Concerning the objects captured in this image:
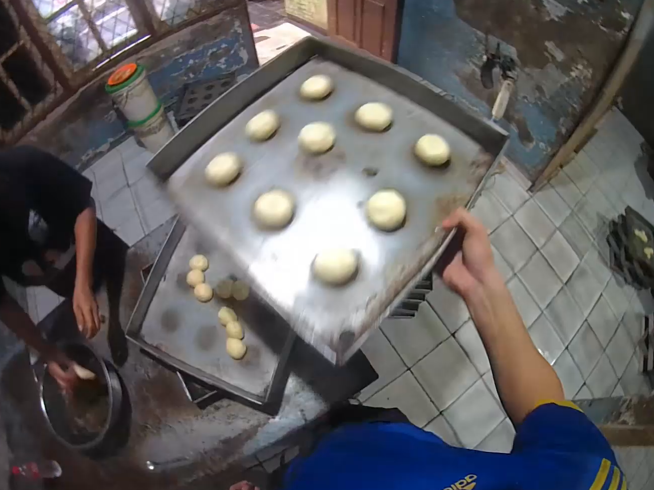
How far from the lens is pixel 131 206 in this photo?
193.4 centimetres

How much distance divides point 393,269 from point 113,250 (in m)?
1.08

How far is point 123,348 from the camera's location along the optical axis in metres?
0.79

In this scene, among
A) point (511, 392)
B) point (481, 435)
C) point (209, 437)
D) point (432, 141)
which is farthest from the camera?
point (481, 435)

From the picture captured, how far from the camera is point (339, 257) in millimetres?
407

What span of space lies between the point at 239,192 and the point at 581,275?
7.565 ft

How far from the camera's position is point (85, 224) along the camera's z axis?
0.67 m

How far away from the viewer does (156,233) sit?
985 millimetres

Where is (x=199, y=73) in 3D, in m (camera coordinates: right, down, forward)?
(-0.979, -1.365, 2.042)

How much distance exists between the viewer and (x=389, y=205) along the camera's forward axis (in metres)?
0.42

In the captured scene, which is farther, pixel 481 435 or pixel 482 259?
pixel 481 435

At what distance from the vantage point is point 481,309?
1.201ft

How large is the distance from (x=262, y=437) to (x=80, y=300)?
0.60 m

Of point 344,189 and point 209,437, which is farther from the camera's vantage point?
point 209,437

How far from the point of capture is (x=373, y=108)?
51.1 cm

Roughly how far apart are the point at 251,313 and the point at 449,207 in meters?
0.55

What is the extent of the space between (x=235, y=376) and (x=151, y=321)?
0.31m

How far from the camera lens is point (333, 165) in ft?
1.61

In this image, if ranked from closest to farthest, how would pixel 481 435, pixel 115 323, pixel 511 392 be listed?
pixel 511 392
pixel 115 323
pixel 481 435

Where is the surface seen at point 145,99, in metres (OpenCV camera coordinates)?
(-1.197, -1.004, 1.682)

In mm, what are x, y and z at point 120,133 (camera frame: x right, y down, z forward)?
(-1621, -923, 1972)

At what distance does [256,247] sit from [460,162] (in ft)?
1.18
